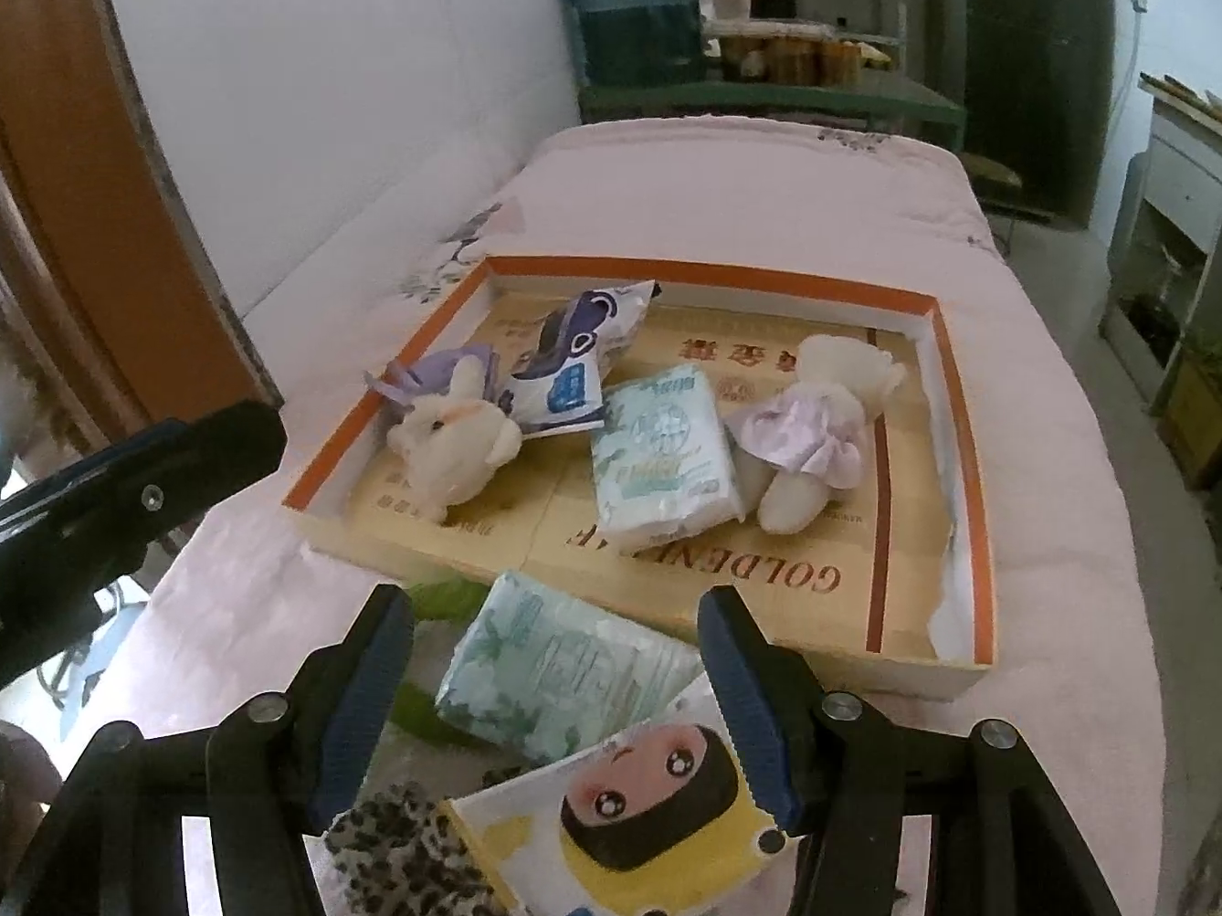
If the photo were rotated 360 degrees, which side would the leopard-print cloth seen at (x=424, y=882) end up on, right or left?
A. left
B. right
A
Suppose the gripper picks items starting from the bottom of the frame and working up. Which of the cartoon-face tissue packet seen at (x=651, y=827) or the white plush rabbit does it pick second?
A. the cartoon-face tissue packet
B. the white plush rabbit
B
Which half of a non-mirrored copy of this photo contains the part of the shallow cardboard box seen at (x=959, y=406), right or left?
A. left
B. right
B
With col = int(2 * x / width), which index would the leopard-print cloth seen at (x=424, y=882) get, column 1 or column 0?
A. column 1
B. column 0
B
